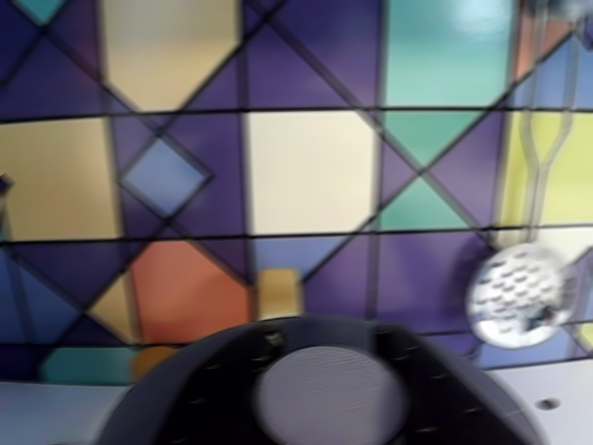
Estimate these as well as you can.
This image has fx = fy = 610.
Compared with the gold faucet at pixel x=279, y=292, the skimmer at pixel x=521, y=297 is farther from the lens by 0.054 m.
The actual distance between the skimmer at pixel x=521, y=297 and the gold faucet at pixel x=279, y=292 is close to 0.136 m.
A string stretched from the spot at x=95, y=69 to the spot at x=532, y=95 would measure 0.204 m.
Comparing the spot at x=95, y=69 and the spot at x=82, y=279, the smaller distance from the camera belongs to the spot at x=95, y=69.
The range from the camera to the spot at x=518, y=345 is 0.324 m.
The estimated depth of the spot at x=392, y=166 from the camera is 0.298 m.
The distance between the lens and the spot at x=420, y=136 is 0.292 m.
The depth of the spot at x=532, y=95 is 0.281 m.
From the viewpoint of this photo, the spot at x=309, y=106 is 0.285 m away.
